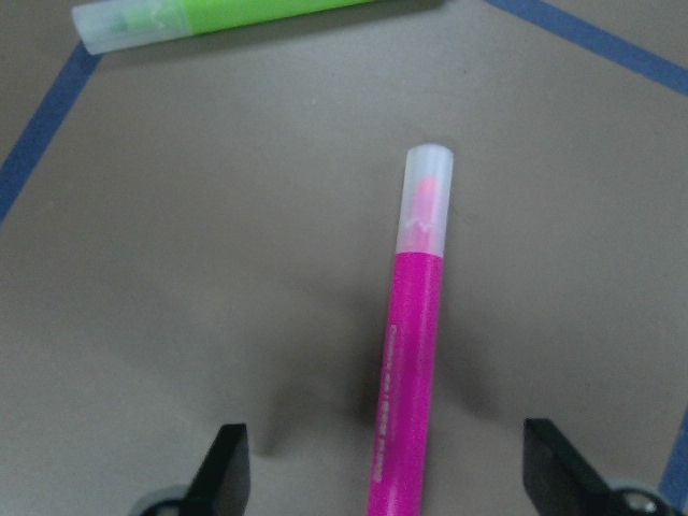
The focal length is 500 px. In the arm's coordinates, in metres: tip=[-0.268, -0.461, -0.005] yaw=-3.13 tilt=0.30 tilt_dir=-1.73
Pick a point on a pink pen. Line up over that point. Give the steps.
Pink pen: at (402, 421)
Where the gripper would land: (382, 438)
Error right in the picture: about 0.005 m
Error up in the picture: about 0.007 m
Picture right, in the arm's axes = (cos(yaw), sin(yaw)) = (cos(-3.13), sin(-3.13)) = (-1.000, -0.012)
Picture up, in the arm's axes = (-sin(yaw), cos(yaw)) = (0.012, -1.000)
Move = error right * picture right + error up * picture up = 0.005 * (-1.000, -0.012) + 0.007 * (0.012, -1.000) = (-0.005, -0.007) m
Target = tip + move = (-0.268, -0.461) + (-0.005, -0.007) = (-0.273, -0.468) m
Length of the move = sqrt((-0.005)^2 + (-0.007)^2) = 0.009 m
Lined up before moving (within 0.02 m)? 0.009 < 0.02, so yes
